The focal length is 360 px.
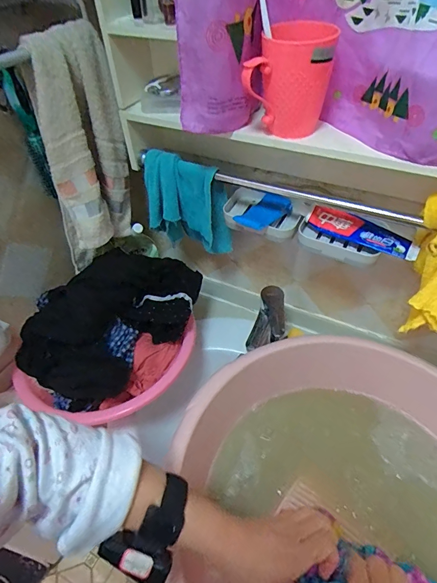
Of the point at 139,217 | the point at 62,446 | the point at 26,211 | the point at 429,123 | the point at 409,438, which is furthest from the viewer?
the point at 139,217

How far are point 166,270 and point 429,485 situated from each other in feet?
1.795

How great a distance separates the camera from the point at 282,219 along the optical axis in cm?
61.5

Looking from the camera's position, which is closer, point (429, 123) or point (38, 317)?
point (429, 123)

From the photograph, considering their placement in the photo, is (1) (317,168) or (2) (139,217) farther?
(2) (139,217)

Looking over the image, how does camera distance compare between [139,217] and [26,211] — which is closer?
[26,211]

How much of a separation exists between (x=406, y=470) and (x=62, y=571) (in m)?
1.122

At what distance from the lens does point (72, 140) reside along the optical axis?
52.5cm

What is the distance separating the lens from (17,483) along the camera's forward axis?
27.3 cm

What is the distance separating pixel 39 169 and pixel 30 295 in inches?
11.14

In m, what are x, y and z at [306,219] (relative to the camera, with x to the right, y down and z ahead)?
(0.138, -0.113, 0.574)

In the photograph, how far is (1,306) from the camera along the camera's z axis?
72.2 centimetres

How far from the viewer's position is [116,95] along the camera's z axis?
553mm

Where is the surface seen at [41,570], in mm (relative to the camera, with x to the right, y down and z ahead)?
(-544, 855, 1117)

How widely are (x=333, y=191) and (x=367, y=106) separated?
0.490 feet

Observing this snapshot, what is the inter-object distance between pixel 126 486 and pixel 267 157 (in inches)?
23.31

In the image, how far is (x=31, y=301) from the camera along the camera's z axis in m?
0.775

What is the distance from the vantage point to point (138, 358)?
2.168ft

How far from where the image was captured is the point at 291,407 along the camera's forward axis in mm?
614

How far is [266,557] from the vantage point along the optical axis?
0.339 meters

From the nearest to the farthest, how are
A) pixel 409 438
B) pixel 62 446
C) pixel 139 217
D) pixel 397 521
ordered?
pixel 62 446 < pixel 397 521 < pixel 409 438 < pixel 139 217

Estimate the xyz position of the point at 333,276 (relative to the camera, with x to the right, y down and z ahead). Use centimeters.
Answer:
(22.5, -2.8, 71.1)

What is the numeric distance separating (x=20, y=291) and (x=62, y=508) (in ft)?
1.876
